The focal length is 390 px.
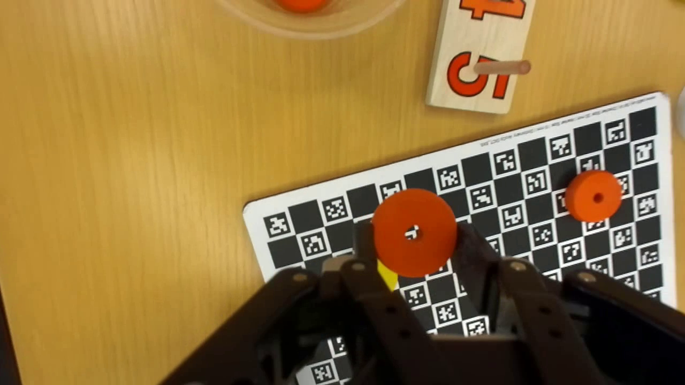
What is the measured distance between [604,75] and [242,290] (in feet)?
0.955

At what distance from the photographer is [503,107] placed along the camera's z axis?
25.2cm

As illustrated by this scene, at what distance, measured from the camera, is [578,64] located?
26.2 centimetres

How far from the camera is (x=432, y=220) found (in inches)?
6.51

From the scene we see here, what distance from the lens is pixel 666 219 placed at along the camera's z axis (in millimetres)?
290

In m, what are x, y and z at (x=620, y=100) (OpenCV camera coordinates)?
(0.188, -0.064, 0.268)

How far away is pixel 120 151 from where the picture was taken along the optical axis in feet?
0.797

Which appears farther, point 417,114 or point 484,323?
point 484,323

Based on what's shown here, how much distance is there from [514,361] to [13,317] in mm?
322

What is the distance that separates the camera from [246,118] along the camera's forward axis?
24.6cm

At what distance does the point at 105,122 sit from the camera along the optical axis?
0.777 ft

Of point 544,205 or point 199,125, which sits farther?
point 544,205

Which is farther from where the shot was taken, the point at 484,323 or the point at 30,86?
the point at 484,323

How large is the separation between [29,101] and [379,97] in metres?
0.207

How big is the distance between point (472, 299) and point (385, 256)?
3.7 cm

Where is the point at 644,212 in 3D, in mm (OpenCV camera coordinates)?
(219, 12, 287)

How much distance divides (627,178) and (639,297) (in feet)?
0.692

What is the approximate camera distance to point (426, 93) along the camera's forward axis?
25.5 cm

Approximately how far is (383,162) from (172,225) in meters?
0.148

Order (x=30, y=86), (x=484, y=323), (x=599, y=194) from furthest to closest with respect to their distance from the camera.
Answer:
1. (x=484, y=323)
2. (x=599, y=194)
3. (x=30, y=86)

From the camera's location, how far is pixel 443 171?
264 mm

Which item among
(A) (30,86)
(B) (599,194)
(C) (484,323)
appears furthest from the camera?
(C) (484,323)

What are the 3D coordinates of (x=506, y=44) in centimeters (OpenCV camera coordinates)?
(9.9, -9.2, 24.0)
